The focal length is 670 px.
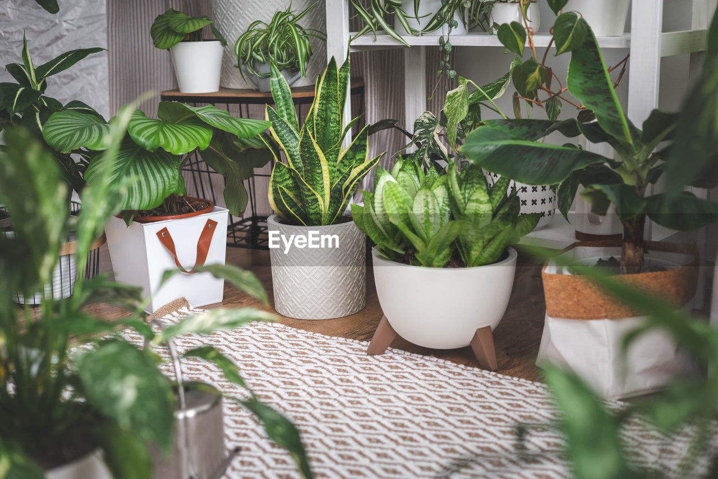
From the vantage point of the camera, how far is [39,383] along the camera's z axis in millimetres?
692

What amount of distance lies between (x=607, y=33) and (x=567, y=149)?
41 cm

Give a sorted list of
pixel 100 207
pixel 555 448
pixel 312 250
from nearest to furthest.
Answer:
1. pixel 100 207
2. pixel 555 448
3. pixel 312 250

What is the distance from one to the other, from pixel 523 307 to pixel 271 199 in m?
0.70

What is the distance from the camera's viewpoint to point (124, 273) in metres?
1.73

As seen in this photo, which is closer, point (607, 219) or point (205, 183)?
point (607, 219)

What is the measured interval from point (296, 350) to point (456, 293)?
0.40 m

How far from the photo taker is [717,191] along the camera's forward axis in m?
1.61

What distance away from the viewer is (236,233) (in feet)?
8.10

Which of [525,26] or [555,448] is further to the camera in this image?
[525,26]

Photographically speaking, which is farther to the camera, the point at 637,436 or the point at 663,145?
the point at 663,145

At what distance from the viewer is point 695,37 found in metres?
1.49

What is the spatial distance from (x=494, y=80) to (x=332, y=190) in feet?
2.45

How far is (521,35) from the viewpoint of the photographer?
1.31 metres

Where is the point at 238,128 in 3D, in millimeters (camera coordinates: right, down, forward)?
(-277, -253, 1526)

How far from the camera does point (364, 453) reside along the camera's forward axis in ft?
3.50

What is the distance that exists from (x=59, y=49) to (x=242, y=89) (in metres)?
0.69

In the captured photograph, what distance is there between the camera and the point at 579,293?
117 centimetres

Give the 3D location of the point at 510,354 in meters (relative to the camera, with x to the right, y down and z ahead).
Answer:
(0.33, 0.25, 1.44)

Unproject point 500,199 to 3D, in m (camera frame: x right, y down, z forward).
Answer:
(0.28, -0.08, 1.34)

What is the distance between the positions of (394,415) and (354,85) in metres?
1.18

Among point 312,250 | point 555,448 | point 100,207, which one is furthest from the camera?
point 312,250

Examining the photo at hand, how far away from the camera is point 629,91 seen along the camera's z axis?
1.33m
